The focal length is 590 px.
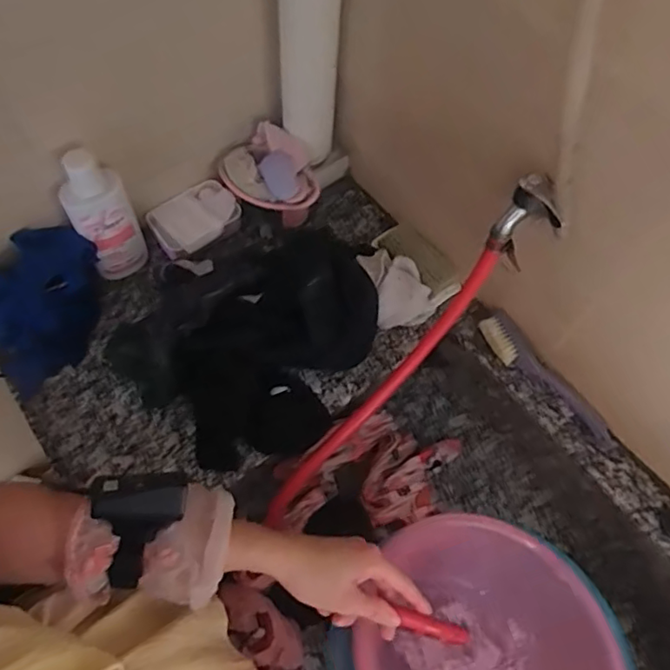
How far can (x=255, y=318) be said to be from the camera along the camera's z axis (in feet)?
2.39

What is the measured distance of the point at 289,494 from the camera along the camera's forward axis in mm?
703

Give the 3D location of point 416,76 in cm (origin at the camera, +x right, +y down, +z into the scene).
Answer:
(11.4, -36.4, 83.6)

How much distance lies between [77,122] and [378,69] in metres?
0.41

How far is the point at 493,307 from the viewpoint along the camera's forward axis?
2.689 ft

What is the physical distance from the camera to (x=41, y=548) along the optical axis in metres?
0.42

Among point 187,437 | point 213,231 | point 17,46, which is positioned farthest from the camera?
point 213,231

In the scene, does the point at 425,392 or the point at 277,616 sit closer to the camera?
the point at 277,616

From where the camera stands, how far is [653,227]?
1.806 feet

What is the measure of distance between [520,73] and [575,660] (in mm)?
745

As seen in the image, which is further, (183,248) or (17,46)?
(183,248)

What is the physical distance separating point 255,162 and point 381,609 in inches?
24.15

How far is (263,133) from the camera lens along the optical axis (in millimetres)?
872

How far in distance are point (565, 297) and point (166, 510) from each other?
1.670 feet

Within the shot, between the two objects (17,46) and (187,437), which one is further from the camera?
(187,437)

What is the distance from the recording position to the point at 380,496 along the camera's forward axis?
2.667ft

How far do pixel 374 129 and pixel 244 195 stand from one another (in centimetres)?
22.3

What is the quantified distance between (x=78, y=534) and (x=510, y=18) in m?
0.79

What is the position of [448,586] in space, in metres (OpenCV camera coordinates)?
(0.136, 0.302, 0.713)

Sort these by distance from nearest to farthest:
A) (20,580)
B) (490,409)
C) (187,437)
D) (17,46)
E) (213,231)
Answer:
(20,580) → (17,46) → (187,437) → (213,231) → (490,409)

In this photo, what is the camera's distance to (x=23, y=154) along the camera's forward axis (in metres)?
0.64

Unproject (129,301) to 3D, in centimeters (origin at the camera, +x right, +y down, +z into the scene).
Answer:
(-29.7, -4.9, 82.6)

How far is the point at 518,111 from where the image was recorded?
863mm
